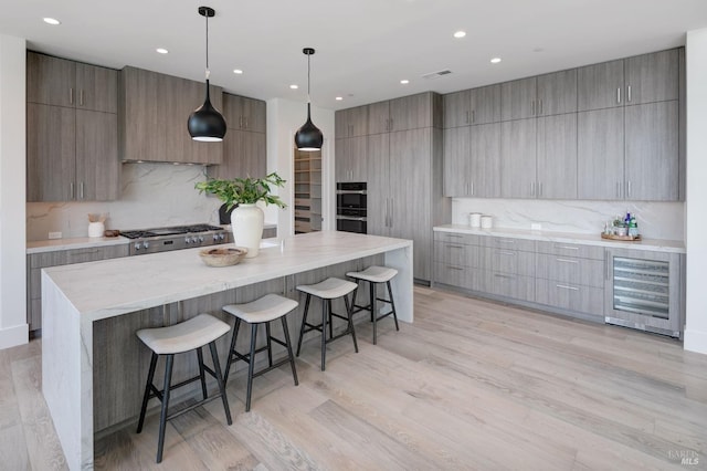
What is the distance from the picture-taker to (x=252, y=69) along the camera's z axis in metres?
4.27

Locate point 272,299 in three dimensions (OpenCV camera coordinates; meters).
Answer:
(-0.59, 0.46, 2.77)

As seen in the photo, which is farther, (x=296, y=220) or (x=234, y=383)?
(x=296, y=220)

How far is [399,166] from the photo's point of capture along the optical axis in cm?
563

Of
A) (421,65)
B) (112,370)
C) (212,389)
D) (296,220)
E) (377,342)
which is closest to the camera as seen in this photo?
(112,370)

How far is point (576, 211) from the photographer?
4688 mm

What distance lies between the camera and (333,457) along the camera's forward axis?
6.66 feet

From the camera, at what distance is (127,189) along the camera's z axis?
464 centimetres

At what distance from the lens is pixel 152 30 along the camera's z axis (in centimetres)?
322

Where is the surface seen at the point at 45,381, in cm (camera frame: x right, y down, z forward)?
(-200, 95, 249)

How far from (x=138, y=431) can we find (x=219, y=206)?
3703 mm

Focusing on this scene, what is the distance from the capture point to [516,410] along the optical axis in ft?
8.05

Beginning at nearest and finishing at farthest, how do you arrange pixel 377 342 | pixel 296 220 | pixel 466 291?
1. pixel 377 342
2. pixel 466 291
3. pixel 296 220

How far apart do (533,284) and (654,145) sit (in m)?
1.85

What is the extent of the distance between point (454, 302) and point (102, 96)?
4668 mm

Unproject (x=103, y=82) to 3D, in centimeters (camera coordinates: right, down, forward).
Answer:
(-272, -166, 416)

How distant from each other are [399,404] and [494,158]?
3.59 m

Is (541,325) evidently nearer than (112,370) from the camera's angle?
No

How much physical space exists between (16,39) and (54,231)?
6.20 feet

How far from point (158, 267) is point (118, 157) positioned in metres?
2.46

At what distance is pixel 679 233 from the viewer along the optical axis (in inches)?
158

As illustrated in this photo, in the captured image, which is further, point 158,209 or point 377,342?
point 158,209

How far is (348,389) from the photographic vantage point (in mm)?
2705
